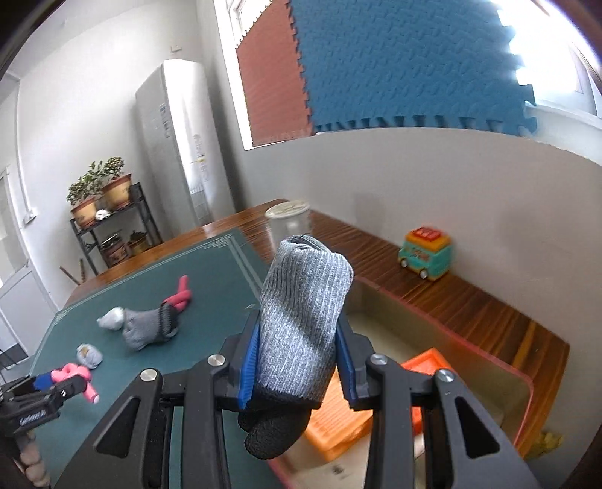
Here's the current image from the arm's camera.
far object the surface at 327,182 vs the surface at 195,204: surface at 195,204
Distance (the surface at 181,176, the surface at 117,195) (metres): 0.520
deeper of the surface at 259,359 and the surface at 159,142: surface at 159,142
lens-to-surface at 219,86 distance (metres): 1.193
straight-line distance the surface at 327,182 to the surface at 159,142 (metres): 1.234
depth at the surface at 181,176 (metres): 1.198
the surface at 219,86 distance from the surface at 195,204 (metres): 0.854
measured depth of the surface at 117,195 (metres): 1.159
